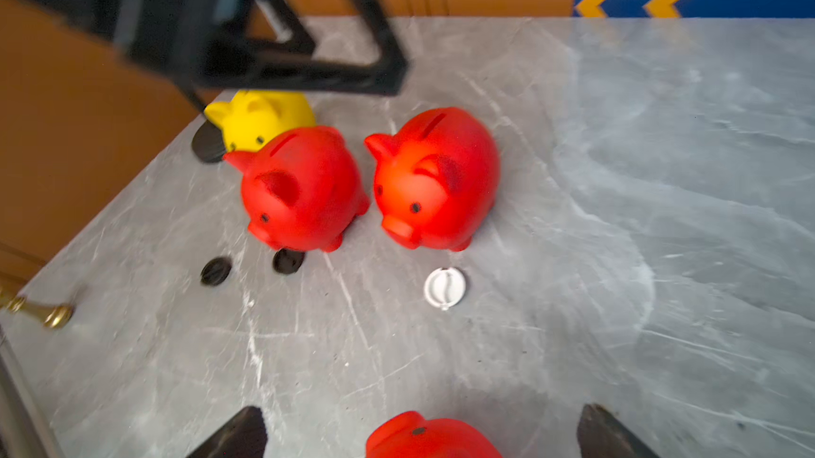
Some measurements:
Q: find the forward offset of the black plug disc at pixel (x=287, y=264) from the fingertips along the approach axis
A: Roughly 23.7 cm
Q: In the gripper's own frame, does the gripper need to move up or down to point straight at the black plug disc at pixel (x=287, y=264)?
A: Down
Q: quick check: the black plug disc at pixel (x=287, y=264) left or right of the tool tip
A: Left
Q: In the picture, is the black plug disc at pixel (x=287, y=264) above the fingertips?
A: Yes
